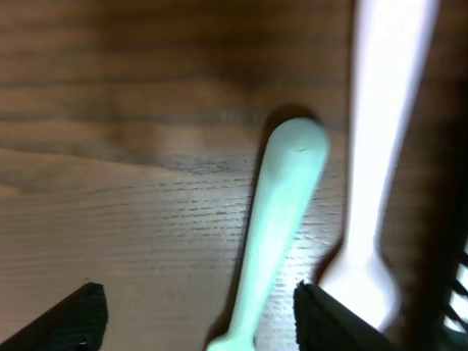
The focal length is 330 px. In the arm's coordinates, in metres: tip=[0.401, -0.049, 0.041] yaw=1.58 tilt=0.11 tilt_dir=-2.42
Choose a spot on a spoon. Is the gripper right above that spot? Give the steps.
Spoon: pixel (297, 146)
Where the gripper would land: (202, 222)
Gap right in the picture ≈ 0.034 m
Gap up in the picture ≈ 0.036 m
Picture right, in the arm's axes = (cos(yaw), sin(yaw)) = (cos(1.58), sin(1.58)) = (-0.009, 1.000)
Picture up, in the arm's axes = (-sin(yaw), cos(yaw)) = (-1.000, -0.009)
Move = gap right * picture right + gap up * picture up = 0.034 * (-0.009, 1.000) + 0.036 * (-1.000, -0.009) = (-0.036, 0.034) m
Target = tip + move = (0.401, -0.049) + (-0.036, 0.034) = (0.365, -0.015) m
Distance to move = sqrt((-0.036)^2 + 0.034^2) = 0.050 m
Lined up (within 0.02 m)? 0.050 >= 0.02, so no
